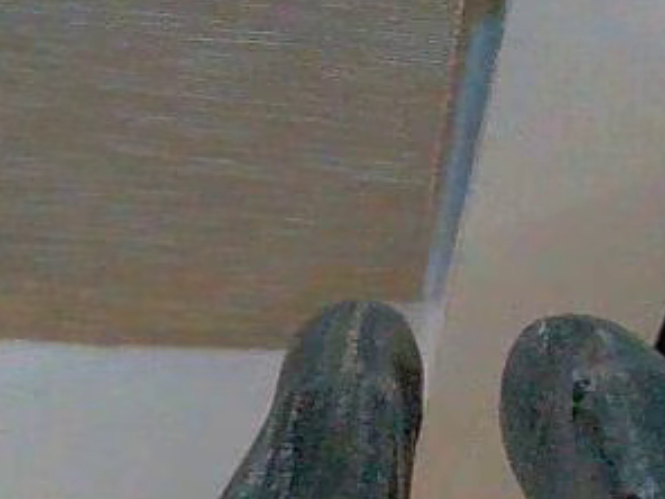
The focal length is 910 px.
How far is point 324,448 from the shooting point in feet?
0.228

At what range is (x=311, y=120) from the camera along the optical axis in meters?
0.302

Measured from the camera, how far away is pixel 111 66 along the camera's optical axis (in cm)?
28.8

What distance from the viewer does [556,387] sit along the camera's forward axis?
82 mm

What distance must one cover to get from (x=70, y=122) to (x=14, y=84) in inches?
0.79

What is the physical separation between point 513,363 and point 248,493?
3.8cm

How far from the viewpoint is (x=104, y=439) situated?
15.84 inches

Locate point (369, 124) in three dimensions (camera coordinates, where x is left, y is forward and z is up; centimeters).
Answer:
(-1.2, 30.4, 4.2)

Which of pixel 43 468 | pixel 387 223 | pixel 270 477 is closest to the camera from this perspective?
pixel 270 477

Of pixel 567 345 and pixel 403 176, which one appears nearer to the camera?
pixel 567 345

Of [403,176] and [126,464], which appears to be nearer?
[403,176]

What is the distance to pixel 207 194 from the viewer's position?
0.317 metres

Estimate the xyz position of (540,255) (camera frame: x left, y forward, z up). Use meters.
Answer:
(-0.080, 0.343, -0.002)

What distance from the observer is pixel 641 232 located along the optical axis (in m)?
0.340

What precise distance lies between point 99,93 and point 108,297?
85 mm

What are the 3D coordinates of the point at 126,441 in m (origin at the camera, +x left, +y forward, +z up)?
(0.092, 0.404, -0.086)

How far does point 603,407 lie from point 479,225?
263 millimetres

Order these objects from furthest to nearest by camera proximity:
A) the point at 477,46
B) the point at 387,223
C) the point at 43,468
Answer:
the point at 43,468, the point at 387,223, the point at 477,46

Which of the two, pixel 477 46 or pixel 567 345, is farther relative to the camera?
pixel 477 46

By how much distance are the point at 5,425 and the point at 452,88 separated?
244mm

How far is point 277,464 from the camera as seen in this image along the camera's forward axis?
0.070 metres

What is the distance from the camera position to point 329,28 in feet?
0.931

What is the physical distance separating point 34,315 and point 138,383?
0.181 feet
